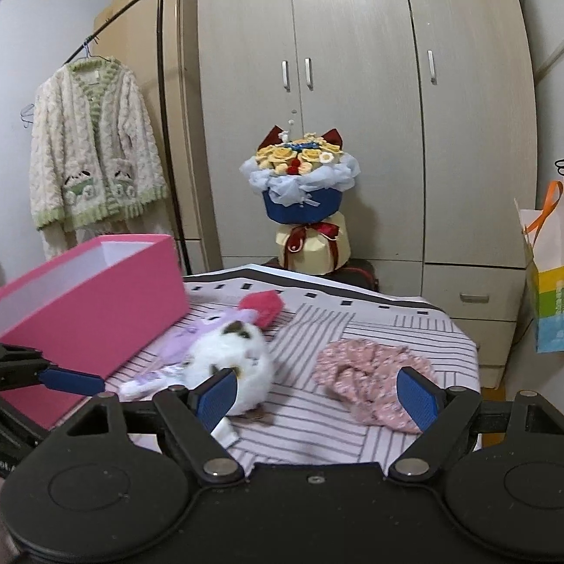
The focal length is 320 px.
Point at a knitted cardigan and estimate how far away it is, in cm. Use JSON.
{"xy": [94, 153], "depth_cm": 85.7}
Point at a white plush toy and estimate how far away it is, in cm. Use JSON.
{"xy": [236, 345], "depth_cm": 23.5}
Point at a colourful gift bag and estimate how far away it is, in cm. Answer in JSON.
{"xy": [557, 241], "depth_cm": 44.4}
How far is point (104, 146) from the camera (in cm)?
89.1
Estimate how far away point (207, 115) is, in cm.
92.0
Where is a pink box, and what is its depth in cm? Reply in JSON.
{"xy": [101, 300], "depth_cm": 28.9}
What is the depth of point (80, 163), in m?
0.81
